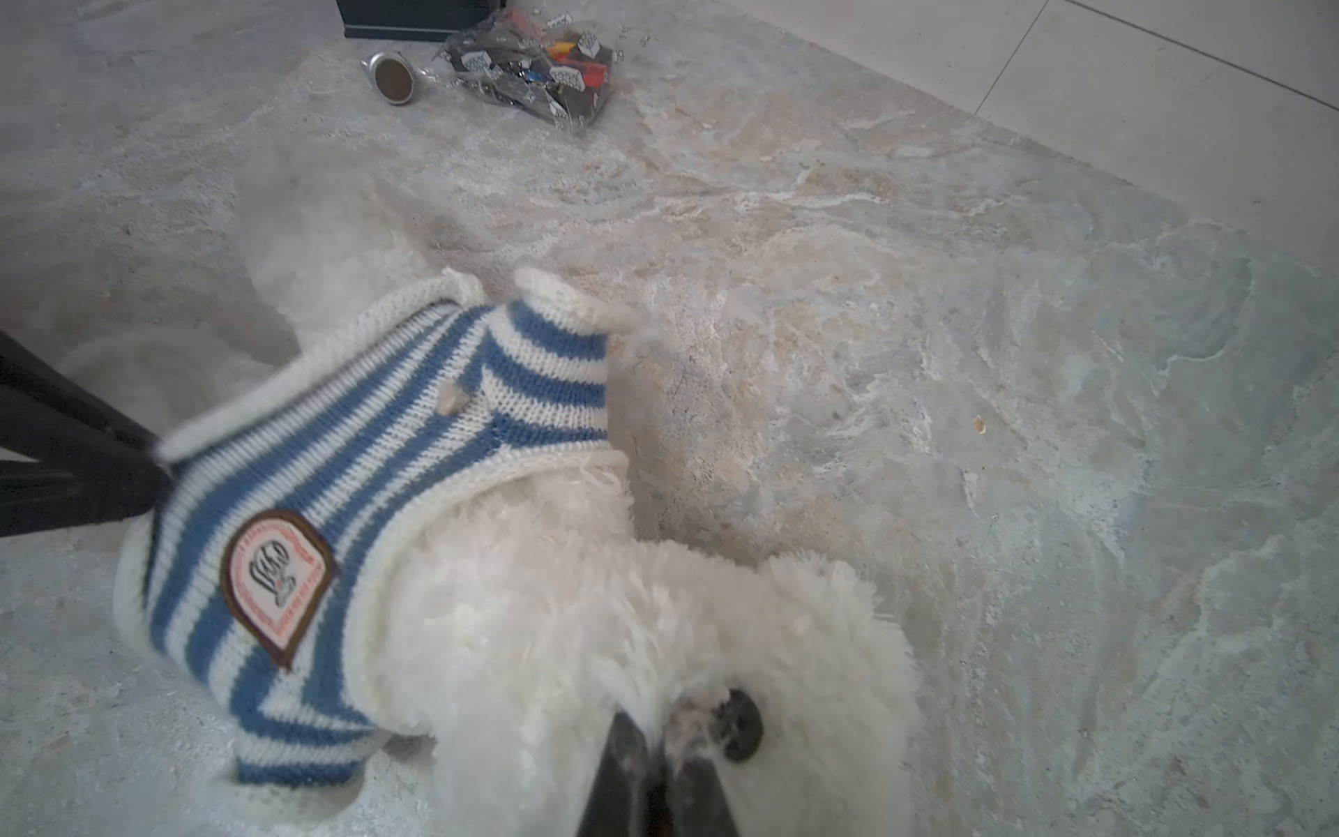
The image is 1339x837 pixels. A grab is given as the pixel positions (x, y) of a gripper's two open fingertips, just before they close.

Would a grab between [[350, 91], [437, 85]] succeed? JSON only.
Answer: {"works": true}

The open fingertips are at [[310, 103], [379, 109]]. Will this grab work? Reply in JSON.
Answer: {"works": false, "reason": "misses"}

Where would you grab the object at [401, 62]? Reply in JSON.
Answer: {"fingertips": [[360, 90], [426, 93]]}

